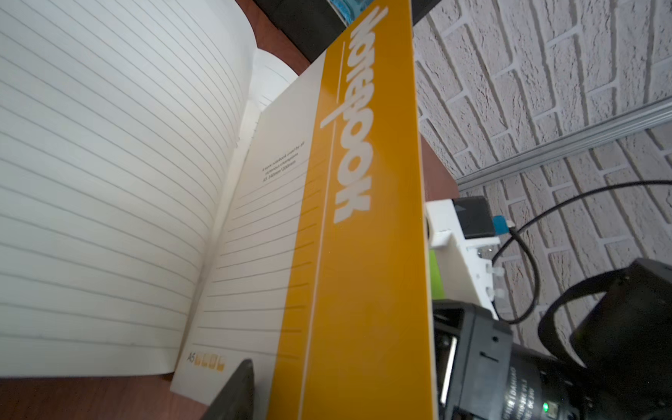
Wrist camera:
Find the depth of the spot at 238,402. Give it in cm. 6.9 cm
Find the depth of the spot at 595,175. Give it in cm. 64.9 cm
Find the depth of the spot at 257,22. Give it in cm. 28.5 cm
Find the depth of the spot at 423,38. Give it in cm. 53.5 cm
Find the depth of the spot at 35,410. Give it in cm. 9.4 cm
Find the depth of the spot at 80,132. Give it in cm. 12.0 cm
